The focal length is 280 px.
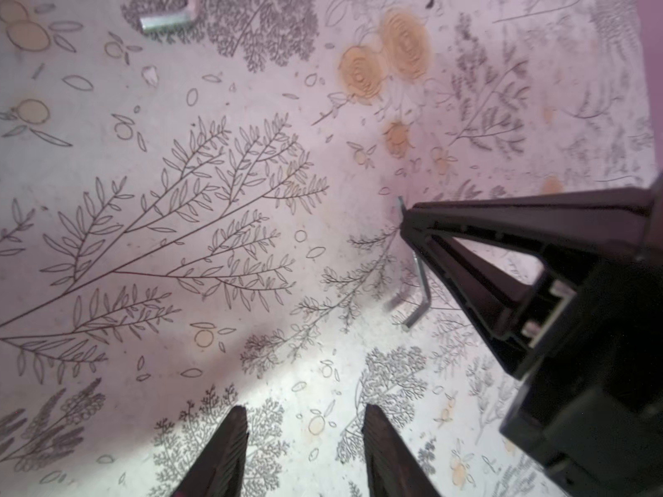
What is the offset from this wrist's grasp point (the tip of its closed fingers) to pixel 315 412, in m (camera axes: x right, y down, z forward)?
(0.000, 0.024, 0.048)

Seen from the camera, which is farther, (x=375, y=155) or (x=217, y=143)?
(x=375, y=155)

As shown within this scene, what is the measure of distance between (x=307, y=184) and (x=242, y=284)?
5.6 centimetres

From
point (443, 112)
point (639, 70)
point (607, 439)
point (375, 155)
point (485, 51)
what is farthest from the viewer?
point (639, 70)

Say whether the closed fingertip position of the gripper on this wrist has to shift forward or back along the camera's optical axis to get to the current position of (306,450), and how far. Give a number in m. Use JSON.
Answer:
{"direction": "forward", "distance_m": 0.045}

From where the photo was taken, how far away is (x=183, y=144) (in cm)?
11.3

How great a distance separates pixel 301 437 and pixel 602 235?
13.9 cm

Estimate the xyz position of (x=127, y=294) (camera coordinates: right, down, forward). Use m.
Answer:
(-0.080, 0.017, 0.101)

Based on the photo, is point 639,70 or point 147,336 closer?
point 147,336

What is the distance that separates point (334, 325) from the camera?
0.147 metres

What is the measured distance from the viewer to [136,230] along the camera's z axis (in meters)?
0.103

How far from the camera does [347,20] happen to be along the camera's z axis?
157mm

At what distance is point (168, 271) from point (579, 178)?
0.350 m

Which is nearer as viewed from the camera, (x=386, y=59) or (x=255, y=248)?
(x=255, y=248)

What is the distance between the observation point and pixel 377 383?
0.524ft

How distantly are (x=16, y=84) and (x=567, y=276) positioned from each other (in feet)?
0.623

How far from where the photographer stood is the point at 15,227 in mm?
86

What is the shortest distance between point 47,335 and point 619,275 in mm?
179

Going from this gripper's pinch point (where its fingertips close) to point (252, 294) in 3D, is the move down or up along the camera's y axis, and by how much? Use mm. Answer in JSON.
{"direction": "up", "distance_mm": 35}

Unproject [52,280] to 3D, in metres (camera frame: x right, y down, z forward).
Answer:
(-0.099, 0.010, 0.090)

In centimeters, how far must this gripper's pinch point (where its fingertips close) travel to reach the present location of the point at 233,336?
4.9

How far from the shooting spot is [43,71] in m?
0.092

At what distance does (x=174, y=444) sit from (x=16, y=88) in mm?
136

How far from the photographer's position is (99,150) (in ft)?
0.324

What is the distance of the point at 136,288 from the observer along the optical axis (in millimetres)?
103

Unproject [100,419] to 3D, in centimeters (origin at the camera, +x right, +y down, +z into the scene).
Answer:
(-8.7, 6.0, 9.5)

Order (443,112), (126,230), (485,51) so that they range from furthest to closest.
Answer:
(485,51)
(443,112)
(126,230)
